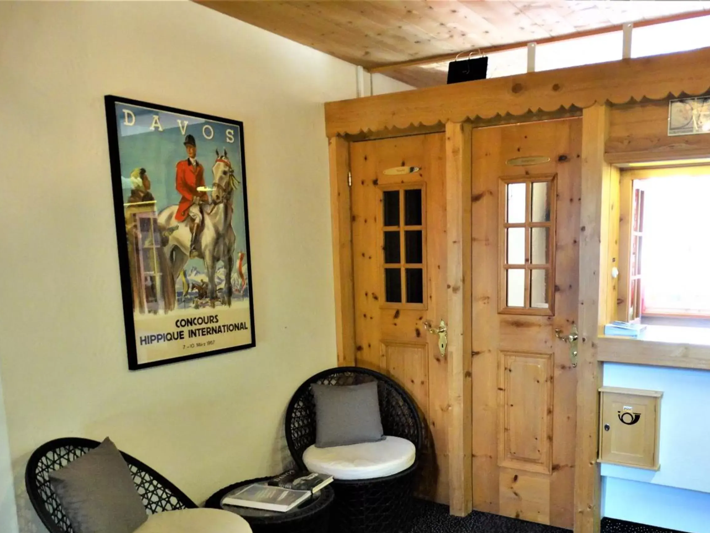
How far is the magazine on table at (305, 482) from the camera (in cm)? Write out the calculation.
Edge pixels: (282, 485), (333, 479)
Physical size ≈ 23.5 cm
Size in the image = √((333 − 282)² + (485 − 479)²) = 51 px
Focal length ≈ 630 px
Depth = focal length × physical size ÷ size in the image = 630 × 23.5 ÷ 51 = 290.3 cm
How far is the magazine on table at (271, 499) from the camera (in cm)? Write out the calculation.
Edge pixels: (221, 503), (310, 493)
Physical size ≈ 39.0 cm
Size in the image = √((310 − 221)² + (503 − 493)²) = 90 px
Depth = focal length × physical size ÷ size in the image = 630 × 39.0 ÷ 90 = 273.0 cm
